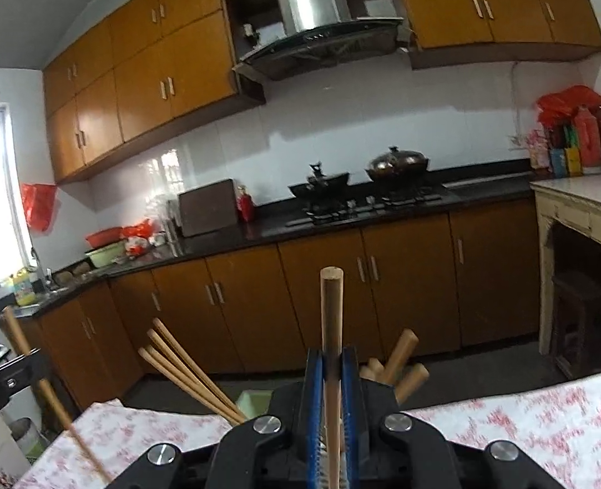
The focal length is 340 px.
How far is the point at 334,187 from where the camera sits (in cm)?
163.6

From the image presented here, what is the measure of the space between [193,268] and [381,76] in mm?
1479

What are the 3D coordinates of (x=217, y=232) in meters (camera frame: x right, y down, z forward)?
(-0.505, -0.077, 2.054)

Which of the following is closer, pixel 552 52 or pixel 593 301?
pixel 593 301

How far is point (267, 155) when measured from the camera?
80.81 inches

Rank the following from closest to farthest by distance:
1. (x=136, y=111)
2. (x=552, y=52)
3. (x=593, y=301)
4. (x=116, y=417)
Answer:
(x=116, y=417) < (x=593, y=301) < (x=552, y=52) < (x=136, y=111)

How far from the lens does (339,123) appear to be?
1902 millimetres

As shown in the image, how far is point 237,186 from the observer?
2134 millimetres

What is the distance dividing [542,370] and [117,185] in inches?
116.97

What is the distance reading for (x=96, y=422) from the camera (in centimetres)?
57.8

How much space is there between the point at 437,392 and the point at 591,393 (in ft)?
3.461

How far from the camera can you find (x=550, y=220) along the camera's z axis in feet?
3.523

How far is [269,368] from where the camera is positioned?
1.740 metres

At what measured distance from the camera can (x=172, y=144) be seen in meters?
2.199

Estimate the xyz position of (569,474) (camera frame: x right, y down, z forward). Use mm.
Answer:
(311, 266, 237)

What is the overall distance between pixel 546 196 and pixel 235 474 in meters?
1.401

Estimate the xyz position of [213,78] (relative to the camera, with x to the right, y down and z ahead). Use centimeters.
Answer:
(-47.2, -88.3, 162.9)

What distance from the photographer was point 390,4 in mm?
1642

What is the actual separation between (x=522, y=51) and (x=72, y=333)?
112.71 inches

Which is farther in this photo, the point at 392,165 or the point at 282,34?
the point at 282,34

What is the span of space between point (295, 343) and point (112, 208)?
6.120 ft

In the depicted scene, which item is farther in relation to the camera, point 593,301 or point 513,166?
point 513,166

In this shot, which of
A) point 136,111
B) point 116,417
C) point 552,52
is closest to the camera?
point 116,417
